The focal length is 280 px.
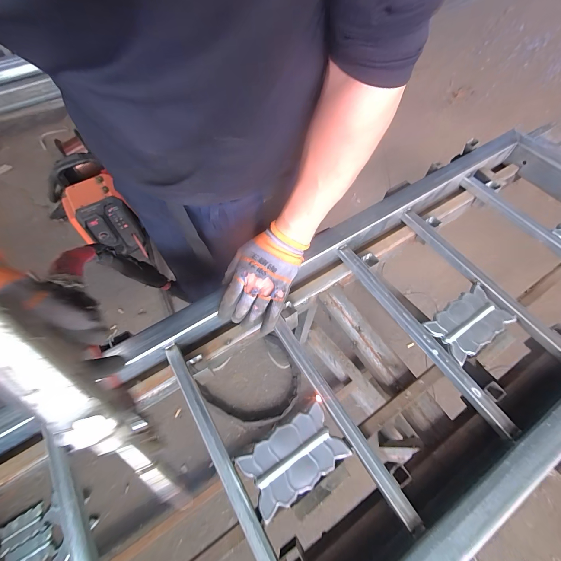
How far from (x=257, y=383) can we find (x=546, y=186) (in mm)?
1143

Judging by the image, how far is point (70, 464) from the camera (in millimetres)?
373

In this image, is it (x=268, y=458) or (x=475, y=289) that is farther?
(x=475, y=289)

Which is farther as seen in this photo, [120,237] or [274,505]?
[120,237]

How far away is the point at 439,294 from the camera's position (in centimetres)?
144.5

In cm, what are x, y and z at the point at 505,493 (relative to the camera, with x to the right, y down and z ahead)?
(26.6, 25.2, 33.2)

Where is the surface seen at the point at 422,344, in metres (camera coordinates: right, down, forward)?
(0.226, 0.102, 0.445)

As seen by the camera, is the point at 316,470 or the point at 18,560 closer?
the point at 316,470

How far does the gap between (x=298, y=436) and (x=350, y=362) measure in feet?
2.415

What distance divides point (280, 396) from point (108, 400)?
1.050m

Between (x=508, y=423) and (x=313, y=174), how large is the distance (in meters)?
0.430

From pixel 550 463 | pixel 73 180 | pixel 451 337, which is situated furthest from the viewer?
pixel 73 180

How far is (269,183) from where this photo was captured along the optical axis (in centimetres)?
45.9

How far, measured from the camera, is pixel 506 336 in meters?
0.462

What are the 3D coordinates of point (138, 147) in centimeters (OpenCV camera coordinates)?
(-15.5, -14.6, 30.7)

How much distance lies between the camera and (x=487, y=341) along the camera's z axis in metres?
0.447

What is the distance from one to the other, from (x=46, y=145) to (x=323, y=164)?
2.683 m

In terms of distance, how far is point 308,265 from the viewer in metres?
0.523

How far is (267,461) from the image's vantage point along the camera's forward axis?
367 mm

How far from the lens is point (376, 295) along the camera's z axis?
0.490 metres

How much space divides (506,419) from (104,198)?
1496 millimetres

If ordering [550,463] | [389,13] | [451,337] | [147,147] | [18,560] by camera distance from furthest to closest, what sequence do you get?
[18,560]
[451,337]
[550,463]
[147,147]
[389,13]

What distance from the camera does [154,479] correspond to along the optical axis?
239 millimetres
